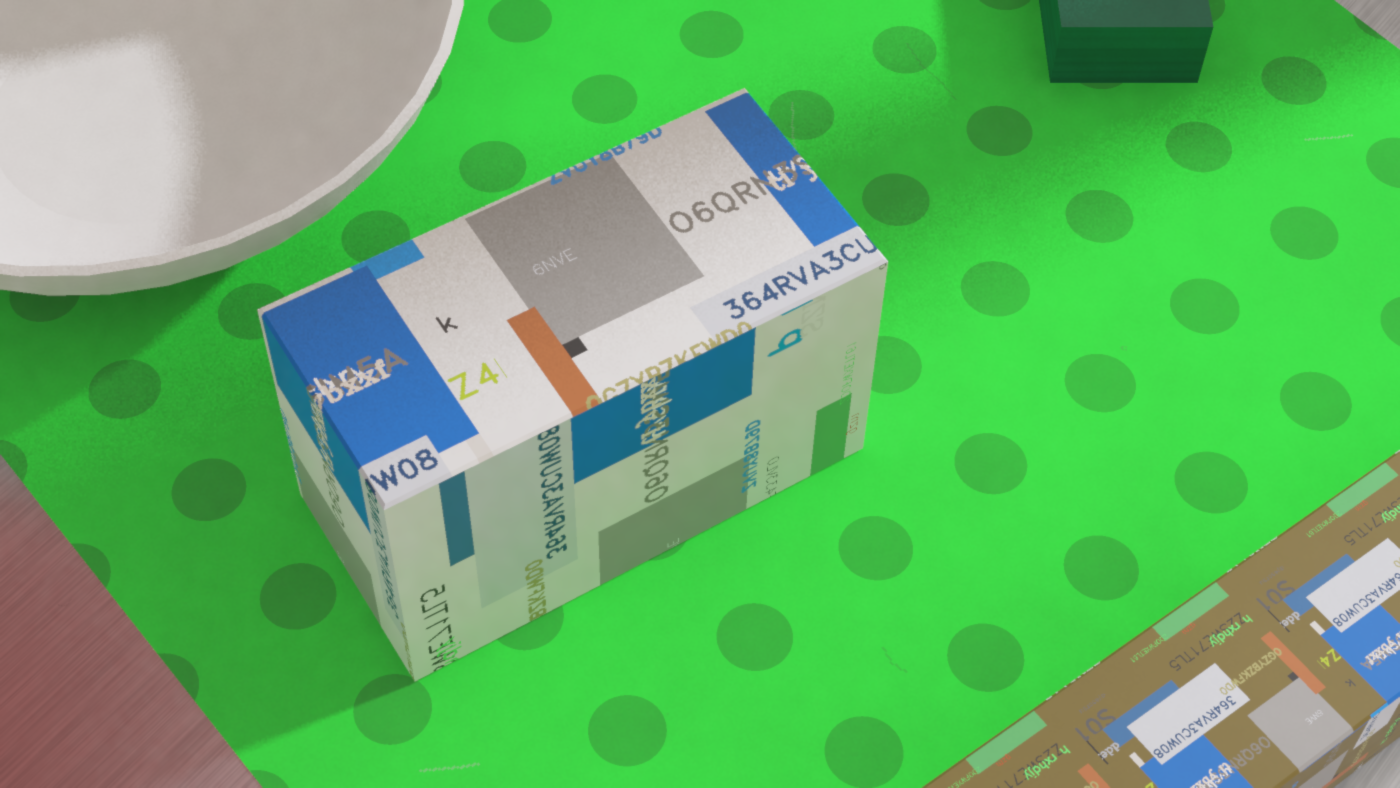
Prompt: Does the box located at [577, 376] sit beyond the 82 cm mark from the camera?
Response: No.

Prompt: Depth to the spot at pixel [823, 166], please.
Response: 64.1 cm.

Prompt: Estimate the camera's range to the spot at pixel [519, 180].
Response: 63.6 cm.

